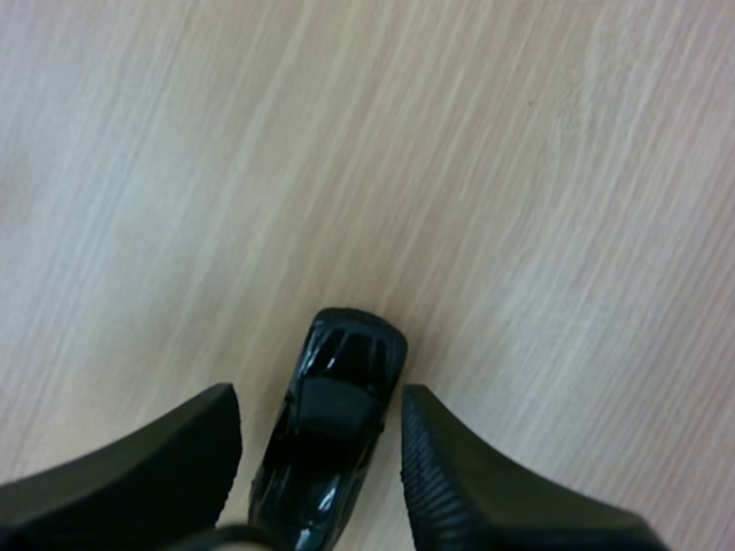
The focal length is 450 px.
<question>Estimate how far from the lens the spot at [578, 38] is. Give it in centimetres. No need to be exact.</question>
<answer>roughly 12 cm</answer>
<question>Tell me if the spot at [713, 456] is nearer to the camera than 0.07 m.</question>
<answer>no</answer>
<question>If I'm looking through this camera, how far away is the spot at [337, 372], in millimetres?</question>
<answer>roughly 116 mm</answer>
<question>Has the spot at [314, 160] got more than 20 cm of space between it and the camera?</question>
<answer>no</answer>
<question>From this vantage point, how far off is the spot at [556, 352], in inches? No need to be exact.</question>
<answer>roughly 5 in</answer>
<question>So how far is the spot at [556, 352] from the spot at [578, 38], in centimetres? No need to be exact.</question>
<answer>roughly 9 cm</answer>
